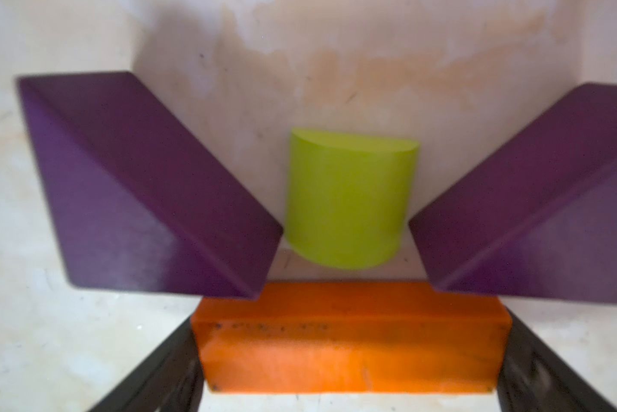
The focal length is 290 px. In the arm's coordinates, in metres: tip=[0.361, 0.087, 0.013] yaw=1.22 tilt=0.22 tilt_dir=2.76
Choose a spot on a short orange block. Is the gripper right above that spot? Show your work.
Short orange block: pixel (347, 339)
Going straight down, the gripper lands at: (337, 331)
Offset right in the image ≈ 0.002 m
Offset up in the image ≈ 0.009 m, after correcting for the viewing angle (in raw pixels, the point is below the landing spot)
Image right, in the arm's axes = (cos(yaw), sin(yaw)) = (cos(1.22), sin(1.22)) = (0.344, 0.939)
Image up, in the arm's axes = (-sin(yaw), cos(yaw)) = (-0.939, 0.344)
Move = offset right × image right + offset up × image up = 0.002 × (0.344, 0.939) + 0.009 × (-0.939, 0.344) = (-0.008, 0.005) m
New position = tip + move = (0.361, 0.087) + (-0.008, 0.005) = (0.353, 0.092) m
Distance to move = √((-0.008)² + 0.005²) = 0.009 m
Lined up (within 0.02 m)? 0.009 < 0.02, so yes
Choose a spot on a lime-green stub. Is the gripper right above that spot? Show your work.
Lime-green stub: pixel (347, 200)
Going straight down, the gripper lands at: (337, 331)
Offset right in the image ≈ 0.002 m
Offset up in the image ≈ 0.048 m
Image right, in the arm's axes = (cos(yaw), sin(yaw)) = (cos(1.22), sin(1.22)) = (0.344, 0.939)
Image up, in the arm's axes = (-sin(yaw), cos(yaw)) = (-0.939, 0.344)
Move = offset right × image right + offset up × image up = 0.002 × (0.344, 0.939) + 0.048 × (-0.939, 0.344) = (-0.044, 0.018) m
New position = tip + move = (0.361, 0.087) + (-0.044, 0.018) = (0.317, 0.105) m
Distance to move = √((-0.044)² + 0.018²) = 0.048 m
Lined up (within 0.02 m)? 0.048 ≥ 0.02, so no
